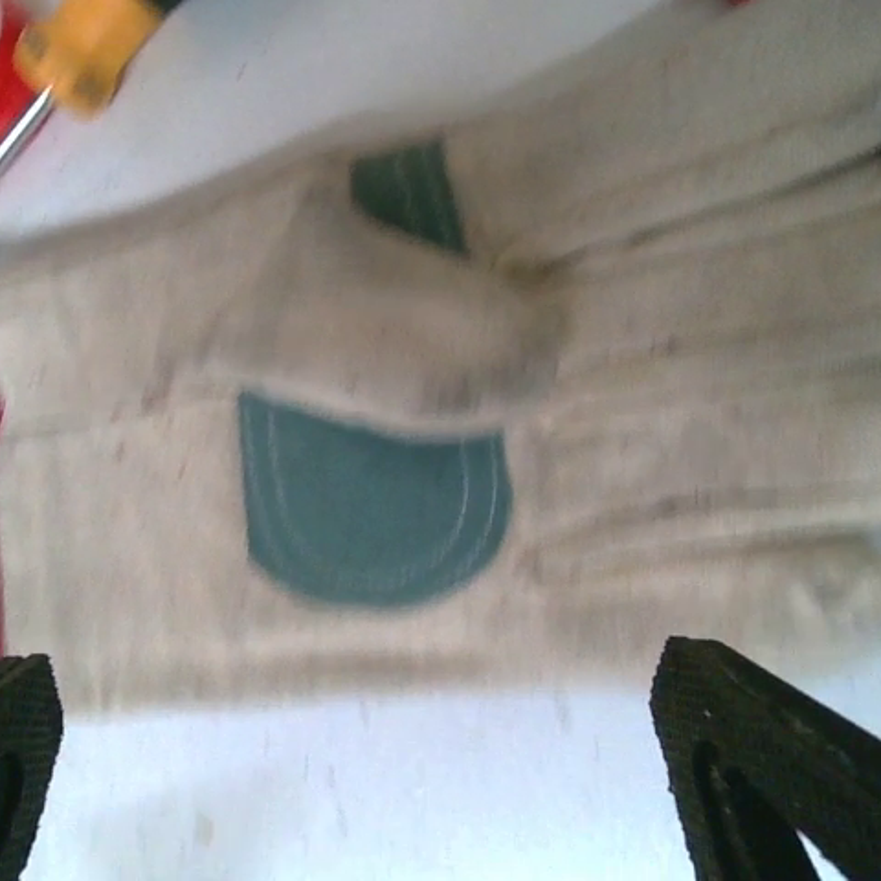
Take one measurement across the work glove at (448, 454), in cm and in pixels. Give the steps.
Real size ≈ 13.1 cm
Endpoints: (435, 137), (458, 684)
Size in pixels = √((458 − 435)² + (684 − 137)²) = 547 px
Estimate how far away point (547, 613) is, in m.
0.16
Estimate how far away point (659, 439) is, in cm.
14.6
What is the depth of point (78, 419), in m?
0.21
